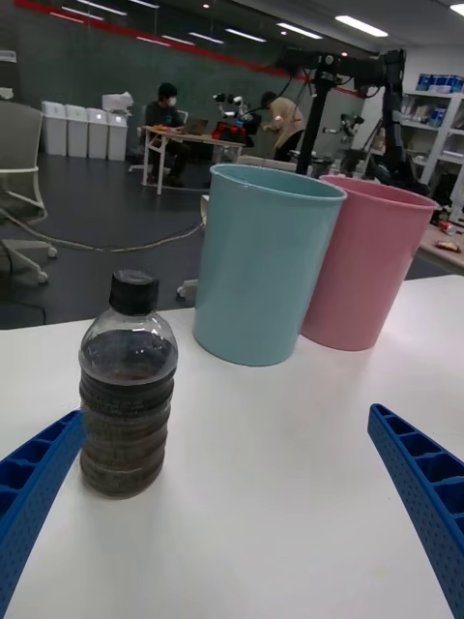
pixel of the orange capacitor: Not in the image
